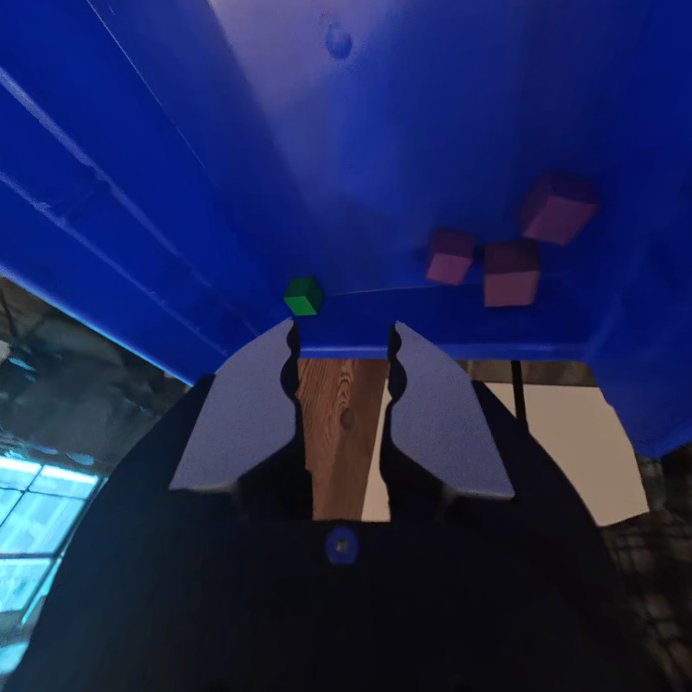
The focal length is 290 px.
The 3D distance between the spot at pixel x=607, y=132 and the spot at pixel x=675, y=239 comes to fifty-five millimetres.
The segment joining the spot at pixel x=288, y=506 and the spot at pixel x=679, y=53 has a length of three hundred thirty-nine millimetres.
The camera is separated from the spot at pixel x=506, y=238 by one hundred fifty-six millimetres.
